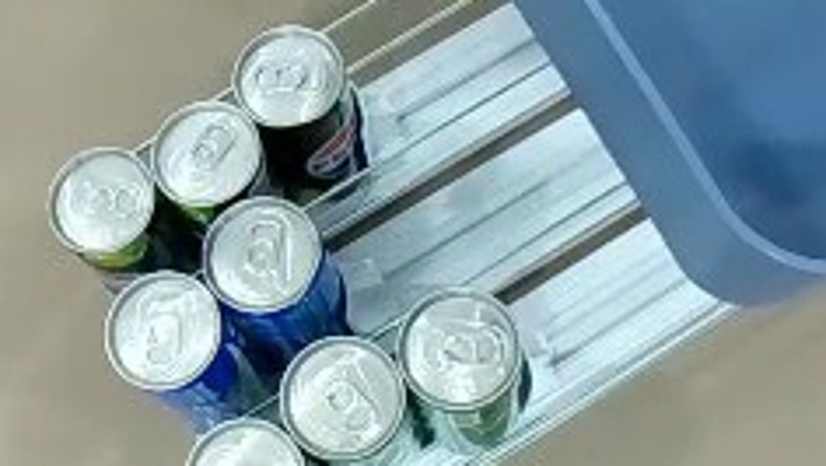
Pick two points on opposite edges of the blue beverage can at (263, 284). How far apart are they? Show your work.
True span ≈ 4.9 cm
Opposite edges: (226, 307), (325, 248)
Apparent span = sqrt((325 - 226)^2 + (307 - 248)^2) = 115 px
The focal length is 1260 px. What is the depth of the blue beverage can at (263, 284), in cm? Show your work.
Depth = focal length * true span / apparent span = 1260 * 4.9 / 115 = 53.7 cm
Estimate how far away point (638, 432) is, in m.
0.650
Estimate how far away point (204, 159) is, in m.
0.562
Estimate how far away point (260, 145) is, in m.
0.567
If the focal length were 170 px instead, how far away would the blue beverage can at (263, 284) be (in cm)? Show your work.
Depth = focal length * true span / apparent span = 170 * 4.9 / 115 = 7.2 cm
